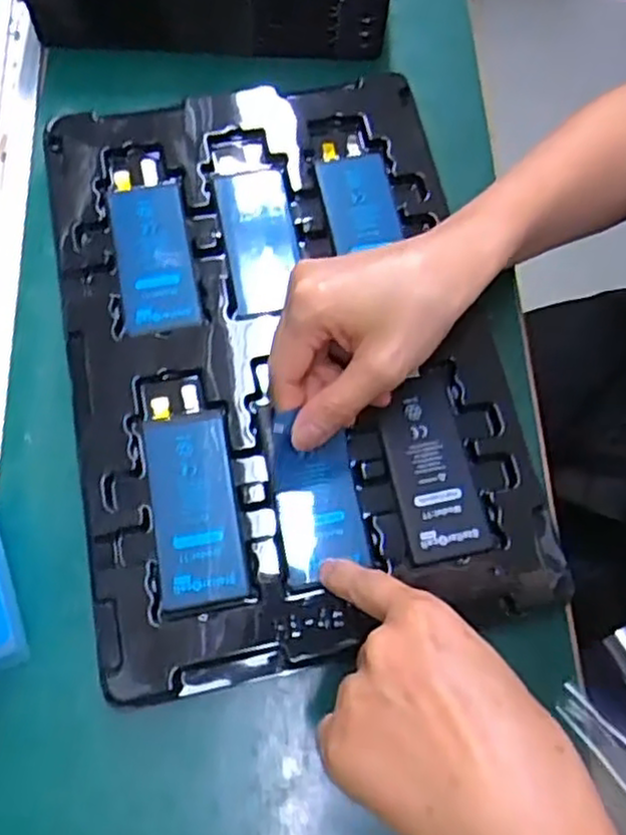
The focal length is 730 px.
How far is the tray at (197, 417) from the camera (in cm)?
41.2
